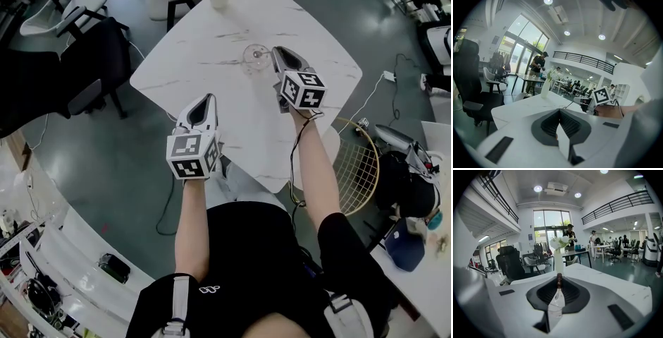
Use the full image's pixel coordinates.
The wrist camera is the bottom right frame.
Along the viewing direction, how far away is the spot at pixel [585, 215], in m? Reply in plain English.
Answer: Its depth is about 3.93 metres.
Between the spot at pixel [585, 215] and the spot at pixel [517, 225], what's the distance, in m? Reply in plain English.
Answer: Roughly 5.80 metres in a straight line.
How far off is the spot at pixel [581, 246] from the spot at pixel [531, 210], in m? Reply in plain English.
Answer: About 5.49 metres apart.
what is distance between the spot at pixel [568, 230] and the spot at pixel [536, 218]
In m, please. Reply in plain English.
Answer: It comes to 3.62 metres.
Find how much deeper the spot at pixel [581, 246] is than the spot at pixel [517, 225] in this image. In m, please. Reply in plain English.
Answer: 1.86 metres.
The spot at pixel [531, 210] and the spot at pixel [568, 230]: which one is nearer to the camera? Reply in plain English.
Answer: The spot at pixel [568, 230] is the nearer one.
What depth does the camera see the spot at pixel [598, 229] at, in m? Reply in plain English.
Answer: The spot at pixel [598, 229] sits about 4.20 metres away.
i need the depth for the spot at pixel [536, 218]
In m, please. Reply in plain English.
Answer: Close to 3.50 metres.
